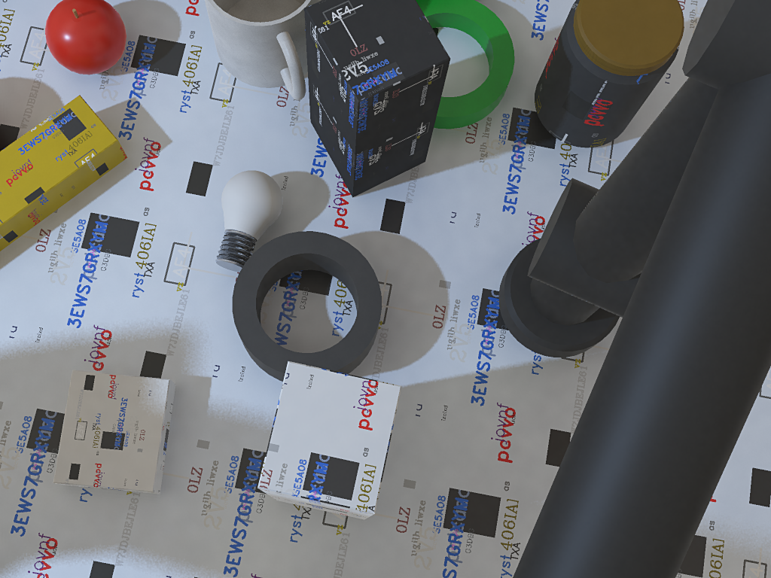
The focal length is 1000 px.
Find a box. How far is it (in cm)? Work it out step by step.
Pixel: (330, 441)
Edge pixels: (272, 428), (387, 453)
Size in pixels = √((387 - 272)² + (453 - 428)²) = 118 px
True size ≈ 6.6 cm
Distance from the camera = focal length · true size / size in pixels = 1000 · 6.6 / 118 = 55.9 cm
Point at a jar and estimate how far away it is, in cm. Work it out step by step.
Pixel: (606, 67)
Edge pixels: (555, 42), (654, 86)
Size in pixels = √((654 - 555)² + (86 - 42)²) = 108 px
True size ≈ 7.9 cm
Distance from the camera = focal length · true size / size in pixels = 1000 · 7.9 / 108 = 73.1 cm
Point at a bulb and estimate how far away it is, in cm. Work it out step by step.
Pixel: (247, 215)
Edge pixels: (220, 246), (269, 176)
Size in pixels = √((269 - 220)² + (246 - 176)²) = 85 px
True size ≈ 6.6 cm
Distance from the camera = focal length · true size / size in pixels = 1000 · 6.6 / 85 = 77.6 cm
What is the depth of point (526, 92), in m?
0.841
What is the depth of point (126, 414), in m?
0.732
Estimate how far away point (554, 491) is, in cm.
37.0
